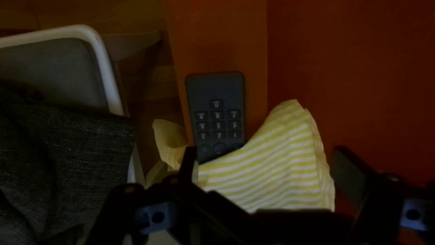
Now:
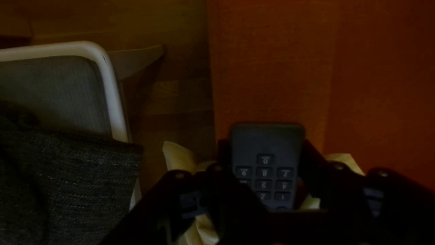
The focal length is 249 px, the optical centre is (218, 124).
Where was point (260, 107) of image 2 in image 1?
[203, 58]
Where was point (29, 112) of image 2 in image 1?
[35, 89]
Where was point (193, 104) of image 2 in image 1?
hidden
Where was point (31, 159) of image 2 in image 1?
[38, 128]
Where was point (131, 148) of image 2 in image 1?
[126, 120]
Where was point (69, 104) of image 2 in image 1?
[68, 81]
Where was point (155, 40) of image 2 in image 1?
[153, 26]
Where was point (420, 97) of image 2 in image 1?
[386, 61]
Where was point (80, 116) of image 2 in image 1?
[79, 92]
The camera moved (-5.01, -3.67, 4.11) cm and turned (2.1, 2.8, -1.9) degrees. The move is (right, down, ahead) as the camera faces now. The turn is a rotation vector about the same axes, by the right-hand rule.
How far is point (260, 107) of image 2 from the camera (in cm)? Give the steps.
In image 1: (203, 58)
Lens distortion: small
With the camera's turn undone = (203, 58) rotated by (-2.1, -2.8, 1.9) degrees = (193, 67)
Shift in x = 193 - 260 = -67 px
Pixels from centre = 193 - 218 = -25 px
Depth = (focal length * move right - pixels from centre * move ahead) / shift = (249 * (-5.01) - (-25) * 4.11) / (-67) = (-1247.49 - (-102.75)) / (-67) = -1144.74 / (-67) = 17.1 cm
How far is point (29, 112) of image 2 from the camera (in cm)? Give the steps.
In image 1: (35, 89)
Lens distortion: small
With the camera's turn undone = (35, 89) rotated by (-2.1, -2.8, 1.9) degrees = (18, 91)
Shift in y = 91 - 112 = -21 px
Pixels from centre = 91 - 124 = -33 px
Depth = (focal length * move down - pixels from centre * move ahead) / shift = (249 * (-3.67) - (-33) * 4.11) / (-21) = (-913.83 - (-135.63)) / (-21) = -778.2 / (-21) = 37.1 cm
